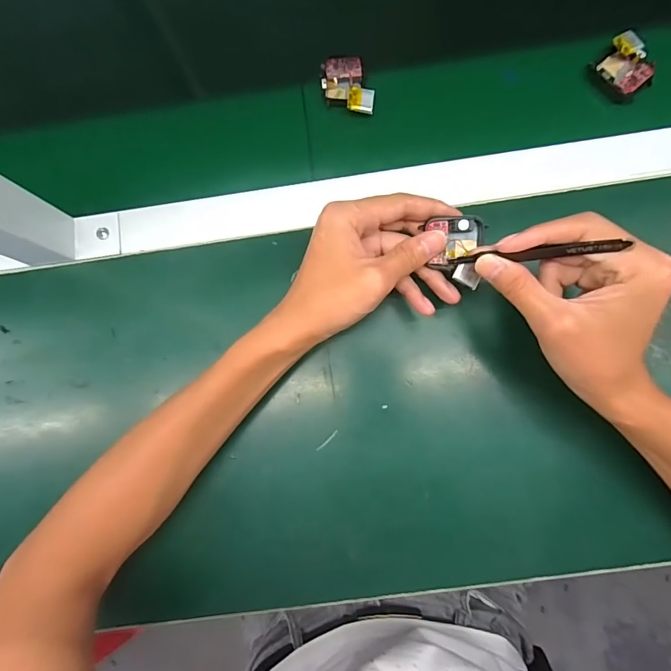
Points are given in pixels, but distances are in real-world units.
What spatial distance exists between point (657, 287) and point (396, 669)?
337 mm

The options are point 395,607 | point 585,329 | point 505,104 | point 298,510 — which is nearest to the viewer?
point 585,329

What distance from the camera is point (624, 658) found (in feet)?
3.066

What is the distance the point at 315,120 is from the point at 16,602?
1.354 feet

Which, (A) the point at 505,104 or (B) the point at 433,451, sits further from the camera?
(A) the point at 505,104

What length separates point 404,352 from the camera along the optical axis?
33.5cm

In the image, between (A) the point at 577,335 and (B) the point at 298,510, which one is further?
(B) the point at 298,510

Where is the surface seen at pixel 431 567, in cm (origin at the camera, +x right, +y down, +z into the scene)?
(7.3, 17.5, 31.0)

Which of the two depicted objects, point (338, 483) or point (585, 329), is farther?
point (338, 483)

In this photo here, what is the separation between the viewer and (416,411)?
32.8 centimetres

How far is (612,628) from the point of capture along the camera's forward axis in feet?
3.099

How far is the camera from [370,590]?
309 millimetres

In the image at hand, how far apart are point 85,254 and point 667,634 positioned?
133.4 cm

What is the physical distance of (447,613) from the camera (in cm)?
45.8

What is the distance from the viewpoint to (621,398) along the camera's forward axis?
25.5 centimetres

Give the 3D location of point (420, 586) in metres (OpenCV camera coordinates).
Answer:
(0.064, 0.189, 0.308)

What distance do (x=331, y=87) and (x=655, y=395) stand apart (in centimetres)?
34.3

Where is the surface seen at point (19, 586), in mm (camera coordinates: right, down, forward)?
(-199, 158, 258)

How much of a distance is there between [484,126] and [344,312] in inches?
9.30

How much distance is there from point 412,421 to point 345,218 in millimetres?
166

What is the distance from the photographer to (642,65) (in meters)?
0.342

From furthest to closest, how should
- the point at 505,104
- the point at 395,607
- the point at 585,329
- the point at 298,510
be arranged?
the point at 395,607 > the point at 505,104 > the point at 298,510 > the point at 585,329

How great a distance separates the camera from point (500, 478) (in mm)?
316
